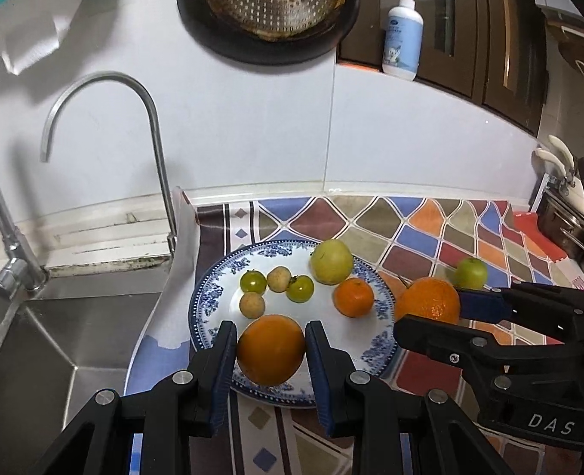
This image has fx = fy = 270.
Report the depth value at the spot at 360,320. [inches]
Roughly 10.2 in.
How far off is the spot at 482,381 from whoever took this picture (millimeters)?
Roughly 66 mm.
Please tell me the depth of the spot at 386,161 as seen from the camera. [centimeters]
The depth is 41.7 cm.
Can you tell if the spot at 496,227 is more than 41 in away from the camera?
No.
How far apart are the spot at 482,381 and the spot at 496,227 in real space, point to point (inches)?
Around 23.7 in.
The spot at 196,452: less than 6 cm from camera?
No.
